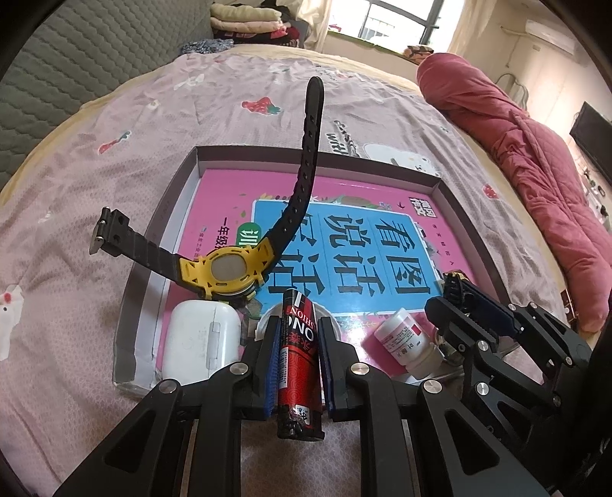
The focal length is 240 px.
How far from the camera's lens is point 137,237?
0.323 ft

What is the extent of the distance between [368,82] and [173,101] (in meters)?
0.638

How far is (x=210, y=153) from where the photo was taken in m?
0.215

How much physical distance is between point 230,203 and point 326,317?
144 millimetres

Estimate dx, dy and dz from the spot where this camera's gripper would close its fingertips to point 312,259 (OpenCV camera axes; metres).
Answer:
(0.008, -0.037, 0.053)

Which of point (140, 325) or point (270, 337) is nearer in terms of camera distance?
point (270, 337)

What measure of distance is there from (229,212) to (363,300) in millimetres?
134

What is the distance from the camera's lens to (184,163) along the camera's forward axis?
188mm

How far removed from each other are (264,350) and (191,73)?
0.684 meters

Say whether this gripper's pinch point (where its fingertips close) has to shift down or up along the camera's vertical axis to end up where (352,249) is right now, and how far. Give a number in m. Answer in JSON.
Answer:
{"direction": "up", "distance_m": 0.045}

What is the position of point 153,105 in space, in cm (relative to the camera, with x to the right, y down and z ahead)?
(-28.2, -29.7, 30.8)

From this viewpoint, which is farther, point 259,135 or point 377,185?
point 259,135

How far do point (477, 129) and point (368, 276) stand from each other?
93.1 centimetres

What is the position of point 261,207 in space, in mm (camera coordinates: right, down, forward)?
(-37, -50, 208)

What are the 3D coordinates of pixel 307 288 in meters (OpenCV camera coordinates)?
(0.004, 0.019, 0.167)

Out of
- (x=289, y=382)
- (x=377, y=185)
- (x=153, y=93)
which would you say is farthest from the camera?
(x=153, y=93)

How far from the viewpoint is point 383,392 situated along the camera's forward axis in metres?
0.064

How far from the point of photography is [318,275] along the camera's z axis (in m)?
0.175

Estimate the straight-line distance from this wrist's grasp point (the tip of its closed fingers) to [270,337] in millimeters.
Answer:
36

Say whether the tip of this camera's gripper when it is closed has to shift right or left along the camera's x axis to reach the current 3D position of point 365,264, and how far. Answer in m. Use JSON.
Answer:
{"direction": "right", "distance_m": 0.052}

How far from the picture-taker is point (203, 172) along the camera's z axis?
222mm

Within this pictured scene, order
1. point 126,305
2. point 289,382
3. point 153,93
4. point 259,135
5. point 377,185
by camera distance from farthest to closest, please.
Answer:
point 153,93 → point 259,135 → point 377,185 → point 126,305 → point 289,382

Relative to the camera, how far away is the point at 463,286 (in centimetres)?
13.7

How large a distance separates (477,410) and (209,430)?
98 mm

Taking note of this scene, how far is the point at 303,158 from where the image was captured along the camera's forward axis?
0.346 feet

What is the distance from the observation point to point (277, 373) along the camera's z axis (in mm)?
91

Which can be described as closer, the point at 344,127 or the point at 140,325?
the point at 140,325
